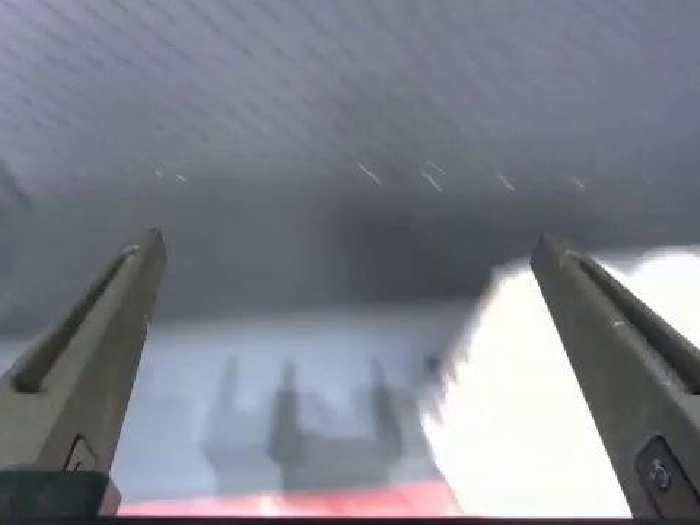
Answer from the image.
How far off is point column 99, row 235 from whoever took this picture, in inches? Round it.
Approximately 18 in.
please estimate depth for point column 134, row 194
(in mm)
Depth: 483 mm.
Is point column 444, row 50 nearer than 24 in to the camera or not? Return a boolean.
true
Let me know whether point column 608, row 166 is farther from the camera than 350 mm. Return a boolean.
true
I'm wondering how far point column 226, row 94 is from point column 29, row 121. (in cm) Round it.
Straight line: 18 cm.
